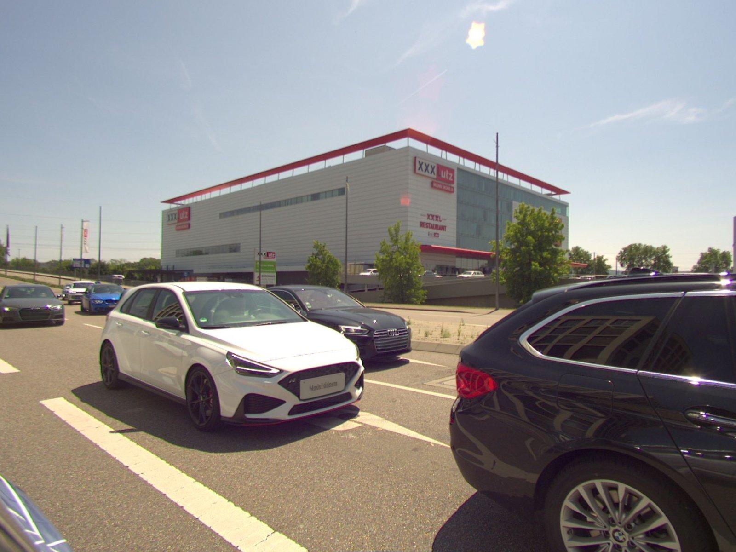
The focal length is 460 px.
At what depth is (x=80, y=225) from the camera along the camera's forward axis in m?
76.0

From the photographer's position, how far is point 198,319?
200 inches

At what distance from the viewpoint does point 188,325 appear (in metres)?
4.95

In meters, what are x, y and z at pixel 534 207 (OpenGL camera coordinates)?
(12.29, 4.91, -33.43)

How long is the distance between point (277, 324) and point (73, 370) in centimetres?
483

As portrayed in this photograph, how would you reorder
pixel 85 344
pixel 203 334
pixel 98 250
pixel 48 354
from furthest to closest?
pixel 98 250 > pixel 85 344 > pixel 48 354 > pixel 203 334

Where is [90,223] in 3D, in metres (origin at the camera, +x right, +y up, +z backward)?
(-44.93, 8.30, -76.08)

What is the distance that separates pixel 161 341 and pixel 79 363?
4.56 m

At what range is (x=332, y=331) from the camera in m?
5.39

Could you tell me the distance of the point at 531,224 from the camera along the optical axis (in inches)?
1360

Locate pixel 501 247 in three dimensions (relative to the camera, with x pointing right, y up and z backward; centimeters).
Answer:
(1041, 215, -3531)

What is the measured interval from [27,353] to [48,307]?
734 centimetres

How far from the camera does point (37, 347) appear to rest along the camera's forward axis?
1076 centimetres

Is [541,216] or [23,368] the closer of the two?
[23,368]

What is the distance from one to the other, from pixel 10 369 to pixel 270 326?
19.0 feet

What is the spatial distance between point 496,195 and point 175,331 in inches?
1107

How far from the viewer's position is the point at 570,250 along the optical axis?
3389 cm

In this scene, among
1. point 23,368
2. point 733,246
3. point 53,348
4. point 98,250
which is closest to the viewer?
point 23,368

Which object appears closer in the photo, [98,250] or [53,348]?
[53,348]

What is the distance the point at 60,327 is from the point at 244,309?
1331cm

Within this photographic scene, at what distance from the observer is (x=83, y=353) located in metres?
9.84

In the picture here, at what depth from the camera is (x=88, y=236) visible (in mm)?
76032

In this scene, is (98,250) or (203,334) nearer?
(203,334)
